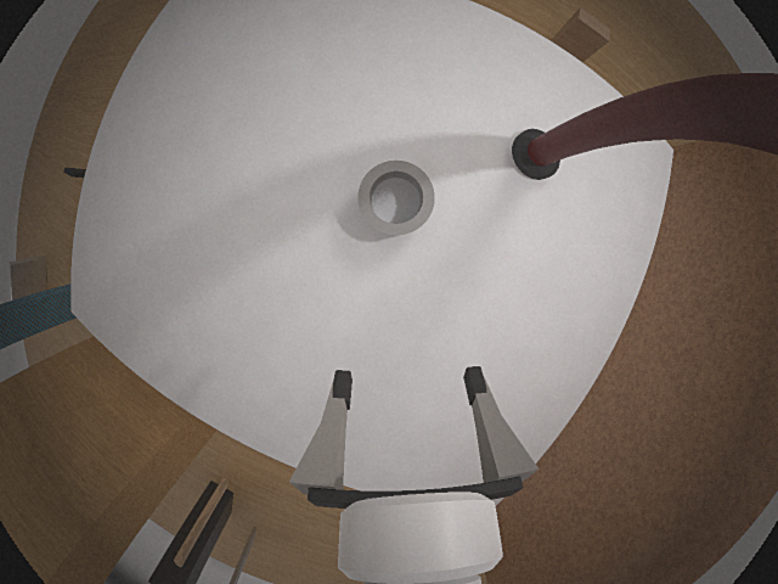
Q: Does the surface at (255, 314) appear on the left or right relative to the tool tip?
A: left
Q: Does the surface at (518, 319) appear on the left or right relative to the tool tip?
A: right
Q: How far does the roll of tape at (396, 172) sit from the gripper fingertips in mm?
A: 317
